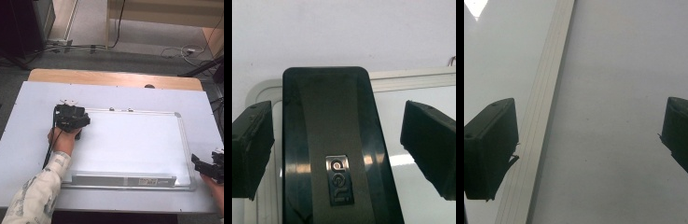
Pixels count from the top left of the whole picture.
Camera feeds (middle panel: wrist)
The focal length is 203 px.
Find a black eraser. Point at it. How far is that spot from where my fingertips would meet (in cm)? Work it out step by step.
Where the fingertips would meet: pixel (335, 115), depth ≈ 11.2 cm
Black eraser: pixel (331, 154), depth ≈ 9.1 cm
Forward = object depth - fingertip depth = 9.1 - 11.2 = -2.1 cm
Right of the fingertips ≈ -0.3 cm
Down from the fingertips ≈ 1.7 cm
Distance = √(forward² + right² + down²) = √((-2.1)² + (-0.3)² + 1.7²) = 2.7 cm
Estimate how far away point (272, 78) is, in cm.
15.8
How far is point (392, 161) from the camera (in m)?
0.129
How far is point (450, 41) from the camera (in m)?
0.190
